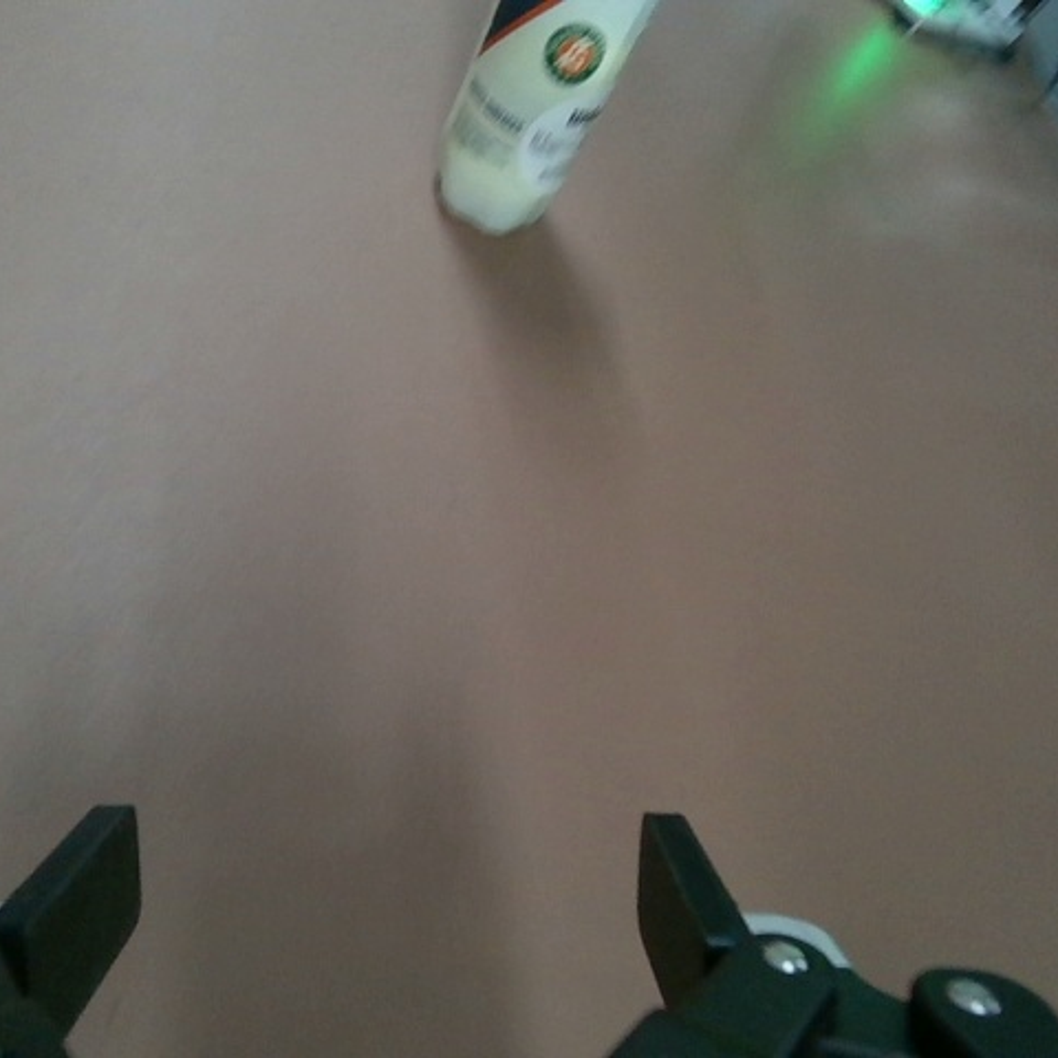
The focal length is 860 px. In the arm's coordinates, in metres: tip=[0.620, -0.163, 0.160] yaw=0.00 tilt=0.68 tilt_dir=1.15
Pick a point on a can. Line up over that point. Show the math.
Can: pixel (538, 113)
Going straight down, the gripper lands at: (272, 938)
Offset right in the picture ≈ 0.089 m
Offset up in the picture ≈ 0.376 m
Picture right, in the arm's axes = (cos(yaw), sin(yaw)) = (cos(0.00), sin(0.00)) = (1.000, 0.000)
Picture up, in the arm's axes = (-sin(yaw), cos(yaw)) = (0.000, 1.000)
Move = offset right * picture right + offset up * picture up = 0.089 * (1.000, 0.000) + 0.376 * (0.000, 1.000) = (0.089, 0.376) m
Goal = tip + move = (0.620, -0.163) + (0.089, 0.376) = (0.709, 0.213) m
Length of the move = sqrt(0.089^2 + 0.376^2) = 0.386 m
Lined up to begin with (within 0.02 m)? 0.386 >= 0.02, so no
